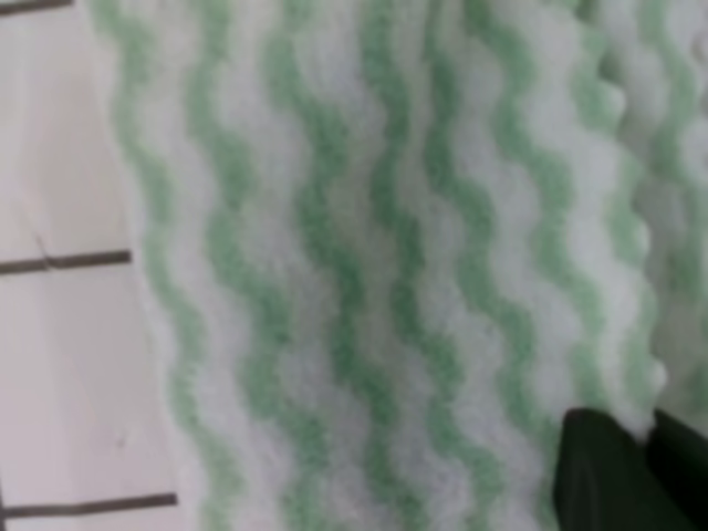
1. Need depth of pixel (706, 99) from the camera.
5.9 in
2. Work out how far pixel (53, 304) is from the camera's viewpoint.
5.2 in
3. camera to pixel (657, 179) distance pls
5.9 in
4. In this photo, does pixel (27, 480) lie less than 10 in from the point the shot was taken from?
Yes
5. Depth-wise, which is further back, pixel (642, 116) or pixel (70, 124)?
Pixel (642, 116)
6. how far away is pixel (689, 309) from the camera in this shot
6.0 in
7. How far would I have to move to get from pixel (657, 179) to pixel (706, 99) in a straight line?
0.8 in
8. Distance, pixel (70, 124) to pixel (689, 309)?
5.4 in
